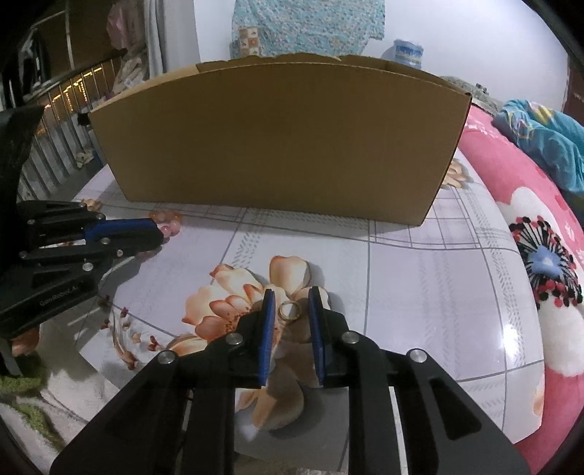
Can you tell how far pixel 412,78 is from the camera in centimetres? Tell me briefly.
Close to 8.0 centimetres.

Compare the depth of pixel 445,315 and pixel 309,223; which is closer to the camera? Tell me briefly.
Pixel 445,315, by the look of it.

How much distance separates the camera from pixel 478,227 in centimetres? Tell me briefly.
Roughly 14.4 centimetres.

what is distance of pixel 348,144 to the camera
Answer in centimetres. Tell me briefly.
About 12.1 centimetres from the camera.

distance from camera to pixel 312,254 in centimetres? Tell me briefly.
Depth: 15.1 centimetres.

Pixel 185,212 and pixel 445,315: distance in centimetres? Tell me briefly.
Estimated: 21.7 centimetres.

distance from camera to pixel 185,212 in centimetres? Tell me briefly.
Maybe 18.3 centimetres.

